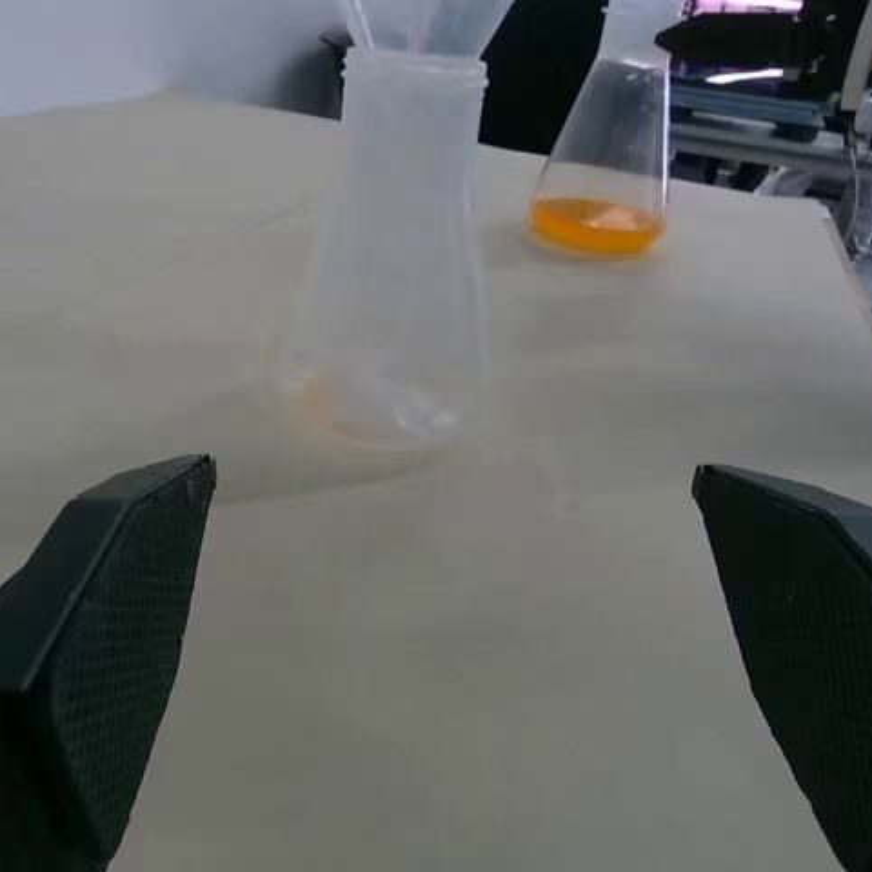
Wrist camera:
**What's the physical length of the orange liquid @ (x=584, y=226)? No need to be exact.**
close to 8 centimetres

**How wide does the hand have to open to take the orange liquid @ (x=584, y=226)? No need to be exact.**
Probably around 3 centimetres.

